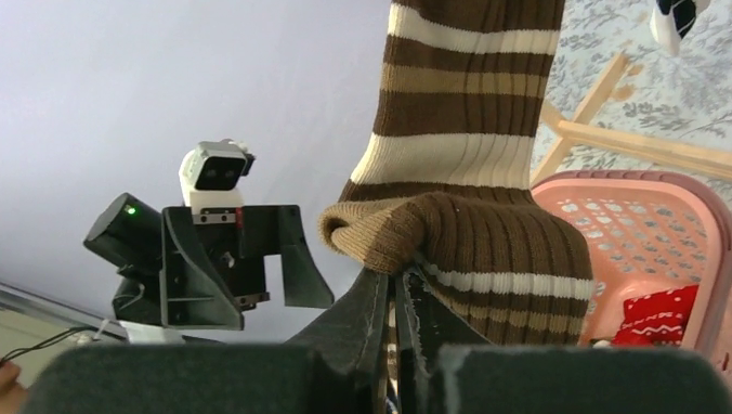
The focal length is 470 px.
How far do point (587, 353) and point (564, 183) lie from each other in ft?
1.312

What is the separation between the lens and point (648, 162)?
1.786 ft

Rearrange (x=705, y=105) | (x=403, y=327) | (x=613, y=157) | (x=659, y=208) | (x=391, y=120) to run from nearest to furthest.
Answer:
(x=403, y=327) → (x=391, y=120) → (x=659, y=208) → (x=705, y=105) → (x=613, y=157)

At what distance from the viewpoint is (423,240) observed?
131mm

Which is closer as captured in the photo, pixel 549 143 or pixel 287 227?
pixel 287 227

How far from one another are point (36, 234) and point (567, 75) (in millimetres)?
897

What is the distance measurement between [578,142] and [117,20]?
702 mm

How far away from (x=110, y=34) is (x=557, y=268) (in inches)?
30.71

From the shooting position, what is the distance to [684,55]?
57.6 cm

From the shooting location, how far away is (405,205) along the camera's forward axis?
129 mm

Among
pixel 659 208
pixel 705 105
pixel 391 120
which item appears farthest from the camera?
pixel 705 105

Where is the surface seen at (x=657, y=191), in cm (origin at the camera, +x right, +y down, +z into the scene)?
(21.0, -1.1, 32.2)

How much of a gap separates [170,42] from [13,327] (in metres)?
0.532

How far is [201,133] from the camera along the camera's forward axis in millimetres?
802

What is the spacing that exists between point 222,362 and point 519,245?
11.6 centimetres

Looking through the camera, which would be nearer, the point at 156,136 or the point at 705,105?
the point at 705,105

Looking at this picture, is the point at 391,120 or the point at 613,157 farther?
the point at 613,157

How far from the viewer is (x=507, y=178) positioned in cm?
15.8

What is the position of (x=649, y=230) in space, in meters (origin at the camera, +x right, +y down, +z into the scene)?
(0.242, 0.020, 0.383)

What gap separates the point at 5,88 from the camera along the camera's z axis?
2.309ft

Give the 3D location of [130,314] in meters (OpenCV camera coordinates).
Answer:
(-0.252, 0.116, 0.520)

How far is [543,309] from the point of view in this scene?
13.5cm

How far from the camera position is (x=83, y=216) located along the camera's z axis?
0.788 meters
